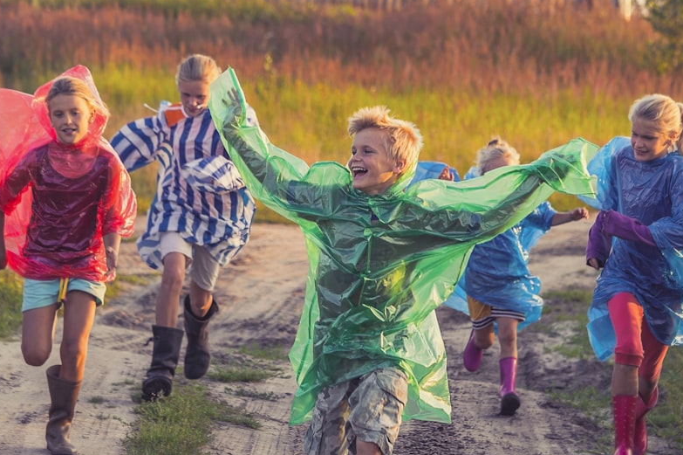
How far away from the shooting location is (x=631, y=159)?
6.02 meters

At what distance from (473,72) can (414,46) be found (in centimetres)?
214

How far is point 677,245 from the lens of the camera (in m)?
5.67

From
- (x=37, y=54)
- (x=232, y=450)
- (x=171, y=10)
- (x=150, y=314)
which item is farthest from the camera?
(x=171, y=10)

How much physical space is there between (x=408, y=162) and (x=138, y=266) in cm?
643

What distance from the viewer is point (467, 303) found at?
764 centimetres

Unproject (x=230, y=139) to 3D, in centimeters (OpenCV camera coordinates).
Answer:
(-46, -37, 499)

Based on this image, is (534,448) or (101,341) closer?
(534,448)

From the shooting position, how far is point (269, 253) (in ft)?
38.2

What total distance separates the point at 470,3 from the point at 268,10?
4.30m

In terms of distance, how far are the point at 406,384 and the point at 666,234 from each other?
172cm

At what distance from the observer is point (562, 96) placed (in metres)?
19.7

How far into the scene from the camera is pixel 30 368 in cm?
721

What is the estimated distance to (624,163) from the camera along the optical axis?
6064mm

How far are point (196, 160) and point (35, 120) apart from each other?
0.97 m

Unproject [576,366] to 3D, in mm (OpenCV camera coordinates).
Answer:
(1596, 943, 8196)

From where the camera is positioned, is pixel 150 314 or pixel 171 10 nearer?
pixel 150 314

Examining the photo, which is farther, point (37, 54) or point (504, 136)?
point (37, 54)

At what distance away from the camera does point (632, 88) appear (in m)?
20.8

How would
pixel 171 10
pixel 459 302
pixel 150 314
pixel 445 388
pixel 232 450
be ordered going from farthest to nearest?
1. pixel 171 10
2. pixel 150 314
3. pixel 459 302
4. pixel 232 450
5. pixel 445 388

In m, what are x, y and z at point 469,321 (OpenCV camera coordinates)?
(1.02, 0.75, 9.62)

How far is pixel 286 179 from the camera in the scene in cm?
484

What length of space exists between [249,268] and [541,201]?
6492 mm
